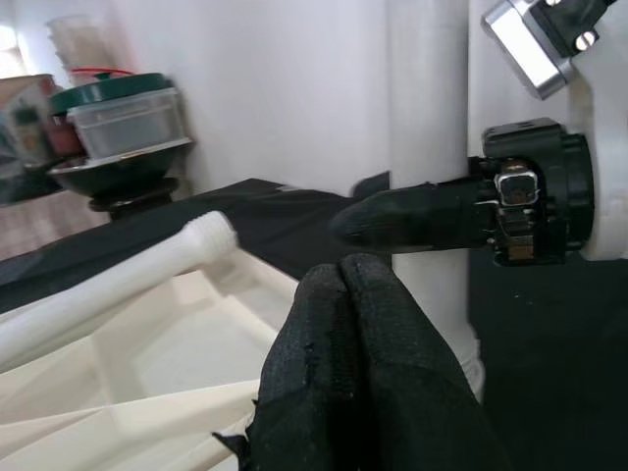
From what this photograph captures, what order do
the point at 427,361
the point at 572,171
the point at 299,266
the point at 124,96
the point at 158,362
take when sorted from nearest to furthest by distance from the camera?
the point at 427,361
the point at 572,171
the point at 158,362
the point at 299,266
the point at 124,96

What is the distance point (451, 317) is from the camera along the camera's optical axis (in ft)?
0.623

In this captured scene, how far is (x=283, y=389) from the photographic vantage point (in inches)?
2.35

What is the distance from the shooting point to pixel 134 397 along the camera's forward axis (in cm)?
27.1

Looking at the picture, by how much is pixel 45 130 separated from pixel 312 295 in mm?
1378

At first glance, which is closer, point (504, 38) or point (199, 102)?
point (504, 38)

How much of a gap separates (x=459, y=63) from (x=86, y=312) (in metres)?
0.340

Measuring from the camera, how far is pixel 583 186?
14.3 cm

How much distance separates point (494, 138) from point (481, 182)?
1.9cm

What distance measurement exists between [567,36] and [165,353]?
1.050 feet

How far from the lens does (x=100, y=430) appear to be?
231mm

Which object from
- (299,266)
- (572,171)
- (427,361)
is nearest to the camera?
(427,361)

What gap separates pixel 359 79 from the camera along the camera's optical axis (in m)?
0.551

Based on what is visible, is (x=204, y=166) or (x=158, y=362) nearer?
(x=158, y=362)

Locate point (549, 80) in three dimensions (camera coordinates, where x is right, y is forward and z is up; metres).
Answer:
(0.084, 0.144, 0.055)

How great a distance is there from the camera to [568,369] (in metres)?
0.257

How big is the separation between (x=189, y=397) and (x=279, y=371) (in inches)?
8.06

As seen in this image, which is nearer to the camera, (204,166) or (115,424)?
(115,424)

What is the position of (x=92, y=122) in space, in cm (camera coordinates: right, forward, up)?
(-52.0, 89.7, 25.3)

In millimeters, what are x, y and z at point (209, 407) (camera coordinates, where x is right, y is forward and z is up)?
(-66, 235, -104)

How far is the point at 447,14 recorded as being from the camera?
0.480 feet

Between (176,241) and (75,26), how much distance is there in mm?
1125

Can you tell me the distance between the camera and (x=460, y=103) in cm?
15.8
